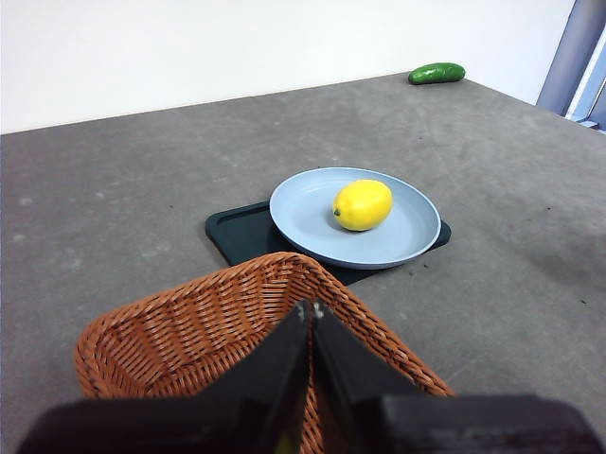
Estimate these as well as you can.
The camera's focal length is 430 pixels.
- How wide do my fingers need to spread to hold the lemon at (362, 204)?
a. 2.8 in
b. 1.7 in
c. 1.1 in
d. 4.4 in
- a
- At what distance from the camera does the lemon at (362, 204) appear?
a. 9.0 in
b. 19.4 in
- b
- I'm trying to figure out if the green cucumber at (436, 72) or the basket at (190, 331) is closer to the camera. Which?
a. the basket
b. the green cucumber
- a
